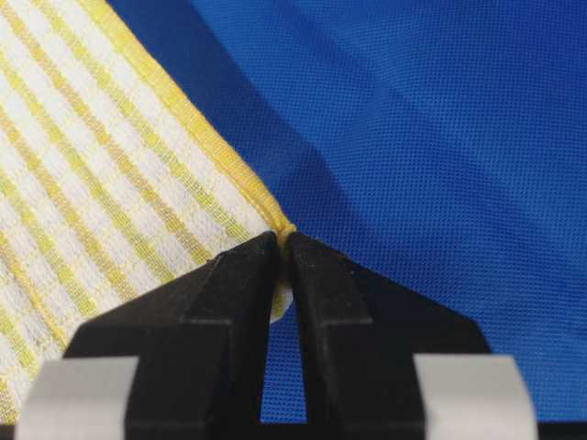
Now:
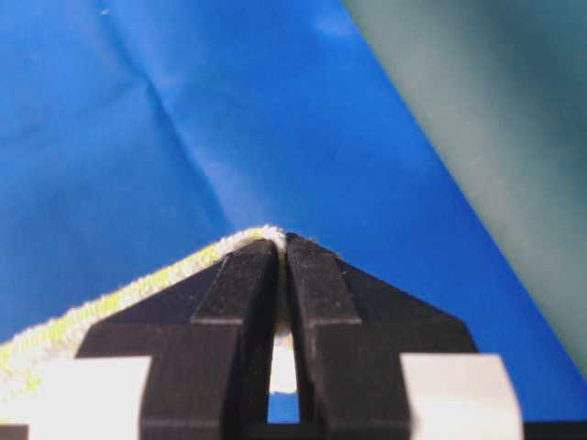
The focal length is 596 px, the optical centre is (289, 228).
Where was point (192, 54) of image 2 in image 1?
out of view
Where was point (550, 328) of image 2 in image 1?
out of view
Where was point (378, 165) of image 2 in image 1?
out of view
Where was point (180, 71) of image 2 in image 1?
out of view
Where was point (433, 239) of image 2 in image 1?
out of view
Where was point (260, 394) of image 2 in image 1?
on the gripper
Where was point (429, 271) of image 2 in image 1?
out of view
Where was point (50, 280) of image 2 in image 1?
out of view
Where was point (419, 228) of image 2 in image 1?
out of view
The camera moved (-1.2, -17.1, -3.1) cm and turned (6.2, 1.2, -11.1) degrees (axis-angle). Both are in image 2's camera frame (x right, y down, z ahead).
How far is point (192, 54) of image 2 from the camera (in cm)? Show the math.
Same point in image 1: out of view, so can't triangulate
Estimated depth ~ 37.6 cm
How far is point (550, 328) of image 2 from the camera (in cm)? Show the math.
Same point in image 1: out of view, so can't triangulate
Estimated depth ~ 30.4 cm
